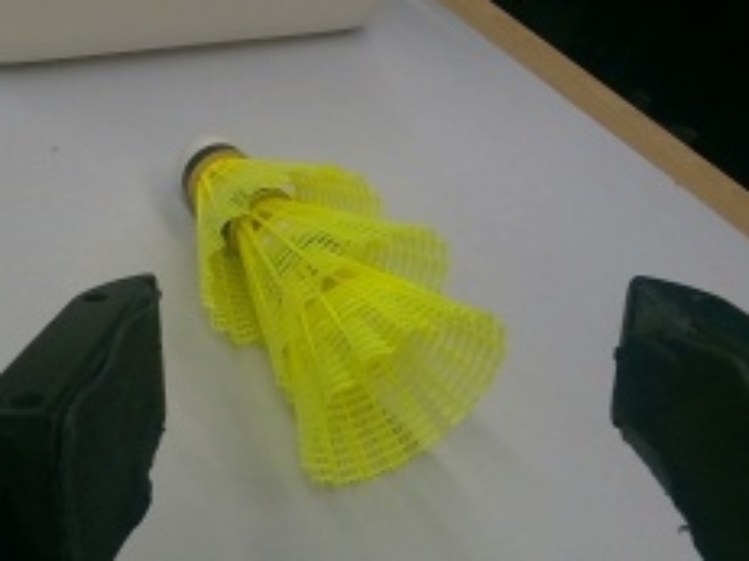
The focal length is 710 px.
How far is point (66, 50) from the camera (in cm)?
29.2
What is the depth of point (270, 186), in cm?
22.6
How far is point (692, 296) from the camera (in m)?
0.09
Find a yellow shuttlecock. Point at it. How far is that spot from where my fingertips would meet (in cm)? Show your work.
Where the fingertips would meet: at (385, 316), depth ~ 11.2 cm
Yellow shuttlecock: at (322, 274), depth ~ 19.6 cm
Ahead = object depth - fingertip depth = 19.6 - 11.2 = 8.4 cm
Right of the fingertips ~ -1.1 cm
Down from the fingertips ~ -0.7 cm
Total distance = sqrt(ahead**2 + right**2 + down**2) = sqrt(8.4**2 + (-1.1)**2 + (-0.7)**2) = 8.5 cm
